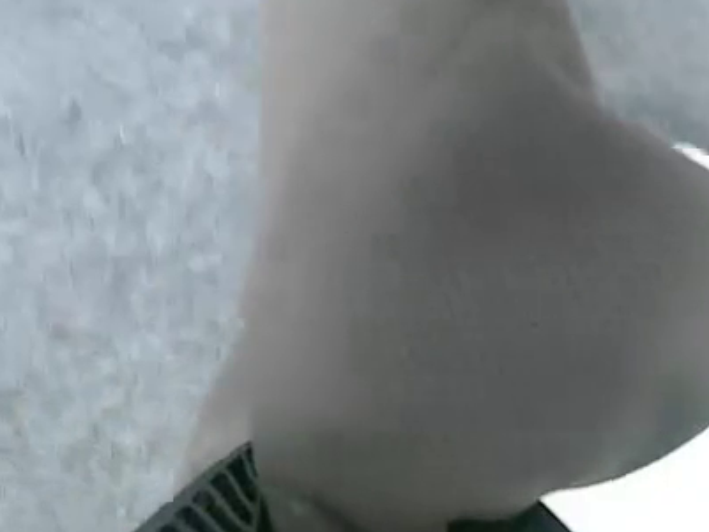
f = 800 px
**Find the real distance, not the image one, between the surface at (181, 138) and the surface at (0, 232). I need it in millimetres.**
Approx. 70 mm

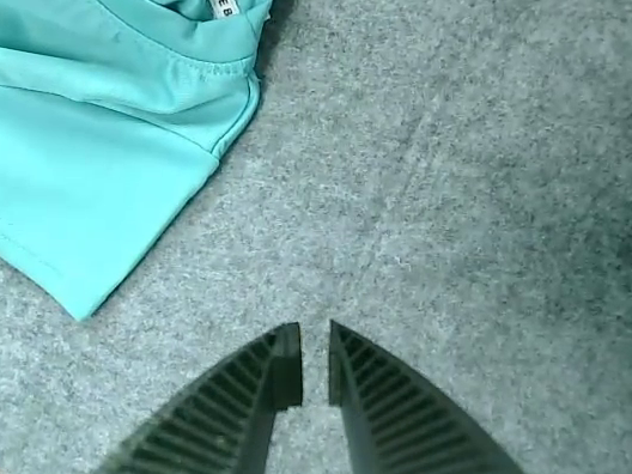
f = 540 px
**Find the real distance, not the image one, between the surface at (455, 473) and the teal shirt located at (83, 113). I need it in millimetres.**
Approx. 233 mm

